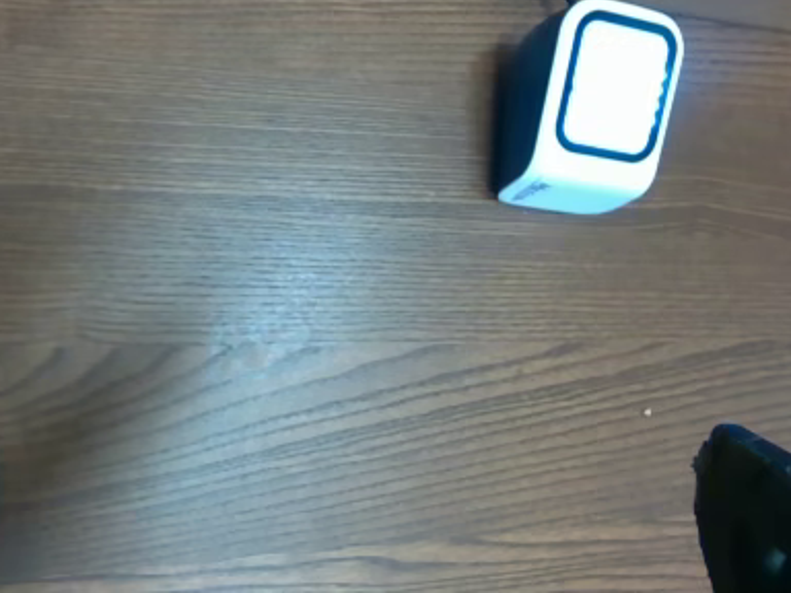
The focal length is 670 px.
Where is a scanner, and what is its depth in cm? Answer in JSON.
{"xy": [592, 108], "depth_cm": 40.4}
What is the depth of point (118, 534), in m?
0.364
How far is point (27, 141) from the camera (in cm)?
38.2
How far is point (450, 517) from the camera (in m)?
0.416
